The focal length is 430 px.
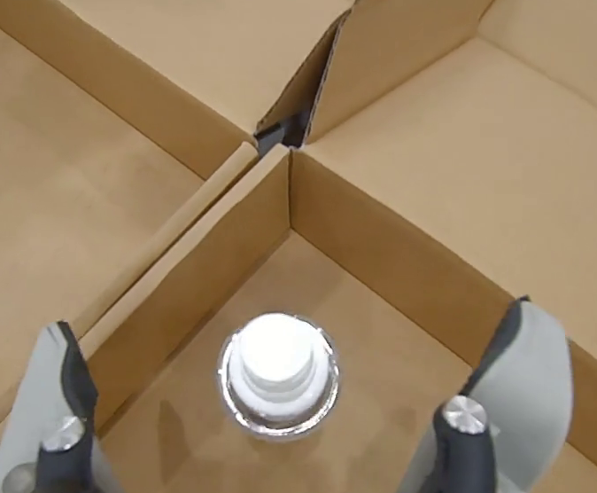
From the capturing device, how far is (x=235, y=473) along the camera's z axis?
0.195m

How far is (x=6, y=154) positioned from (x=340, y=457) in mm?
275

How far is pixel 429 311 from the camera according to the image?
8.24 inches

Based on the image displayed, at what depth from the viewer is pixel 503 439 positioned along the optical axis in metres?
0.083

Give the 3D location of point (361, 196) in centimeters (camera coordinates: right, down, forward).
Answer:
(2.5, -2.1, 18.5)

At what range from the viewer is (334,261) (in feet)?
0.788

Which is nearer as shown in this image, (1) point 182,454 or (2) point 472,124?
(1) point 182,454

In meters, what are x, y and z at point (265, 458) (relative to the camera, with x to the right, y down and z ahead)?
(-0.018, 0.105, 0.198)

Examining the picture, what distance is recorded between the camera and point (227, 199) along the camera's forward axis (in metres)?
0.182

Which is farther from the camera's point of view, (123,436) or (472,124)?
(472,124)

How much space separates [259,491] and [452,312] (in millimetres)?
126

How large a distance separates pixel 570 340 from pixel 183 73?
0.205m

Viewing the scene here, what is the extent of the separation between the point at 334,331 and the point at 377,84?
12.6 centimetres

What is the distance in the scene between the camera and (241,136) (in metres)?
0.199

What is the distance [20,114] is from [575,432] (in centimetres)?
37.5

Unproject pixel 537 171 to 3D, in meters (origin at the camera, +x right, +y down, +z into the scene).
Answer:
(0.120, -0.038, 0.223)

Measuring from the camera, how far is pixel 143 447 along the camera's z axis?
0.652 feet

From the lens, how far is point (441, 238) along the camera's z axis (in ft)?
0.570

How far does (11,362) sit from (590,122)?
1.217ft

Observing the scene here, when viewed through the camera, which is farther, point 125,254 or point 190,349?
point 125,254

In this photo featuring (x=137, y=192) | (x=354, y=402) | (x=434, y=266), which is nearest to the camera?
(x=434, y=266)

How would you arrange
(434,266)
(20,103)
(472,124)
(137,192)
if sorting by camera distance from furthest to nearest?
(20,103) → (137,192) → (472,124) → (434,266)

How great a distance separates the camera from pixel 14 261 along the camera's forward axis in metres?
0.240
